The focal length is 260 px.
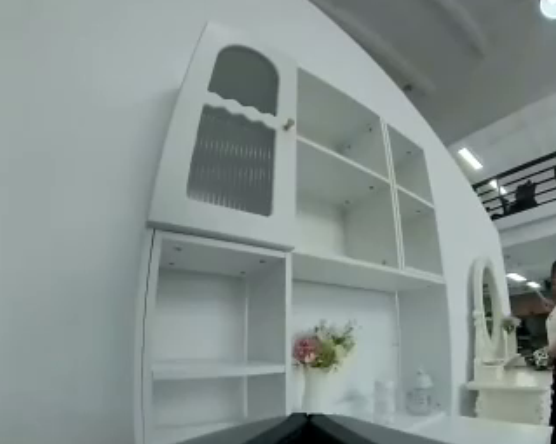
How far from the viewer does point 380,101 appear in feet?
5.26

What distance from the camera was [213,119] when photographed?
22.94 inches

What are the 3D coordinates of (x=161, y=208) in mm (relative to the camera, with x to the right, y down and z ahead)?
(-202, -30, 454)

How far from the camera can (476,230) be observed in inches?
70.75

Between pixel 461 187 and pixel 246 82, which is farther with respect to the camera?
pixel 461 187

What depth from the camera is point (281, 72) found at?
0.76 m

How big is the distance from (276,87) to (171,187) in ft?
1.40

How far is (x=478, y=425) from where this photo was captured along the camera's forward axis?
1.669 ft

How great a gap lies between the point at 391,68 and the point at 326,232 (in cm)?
482.5

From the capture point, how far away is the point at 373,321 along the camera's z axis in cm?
92.9

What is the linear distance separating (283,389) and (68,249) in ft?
1.99

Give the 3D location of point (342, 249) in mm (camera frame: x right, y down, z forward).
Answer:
(238, 98, 957)

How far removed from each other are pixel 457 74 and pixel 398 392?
5399mm

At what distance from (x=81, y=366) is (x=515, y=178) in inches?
234.09

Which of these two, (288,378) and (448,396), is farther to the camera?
(448,396)

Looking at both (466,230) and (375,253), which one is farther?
(466,230)

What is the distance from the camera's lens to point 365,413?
0.74 meters

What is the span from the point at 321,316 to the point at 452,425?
1.889 feet

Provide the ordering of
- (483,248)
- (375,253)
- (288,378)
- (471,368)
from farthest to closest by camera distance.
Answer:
1. (483,248)
2. (471,368)
3. (375,253)
4. (288,378)

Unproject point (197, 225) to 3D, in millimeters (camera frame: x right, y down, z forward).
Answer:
(-143, 3, 473)

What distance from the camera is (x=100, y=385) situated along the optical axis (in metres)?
0.47

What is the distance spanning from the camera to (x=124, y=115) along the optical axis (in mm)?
772

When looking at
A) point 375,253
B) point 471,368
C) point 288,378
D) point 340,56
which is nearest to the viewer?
point 288,378
